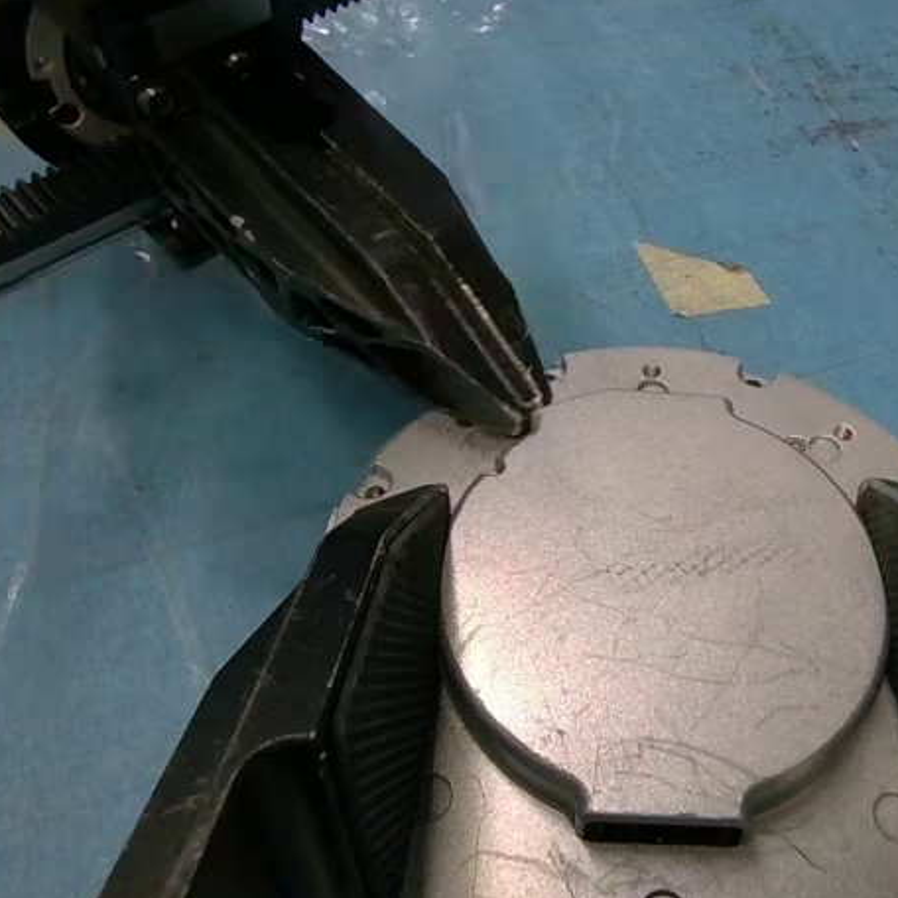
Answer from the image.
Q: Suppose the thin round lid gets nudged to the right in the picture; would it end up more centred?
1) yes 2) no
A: 2)
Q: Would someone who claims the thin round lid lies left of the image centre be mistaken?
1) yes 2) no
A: 1)
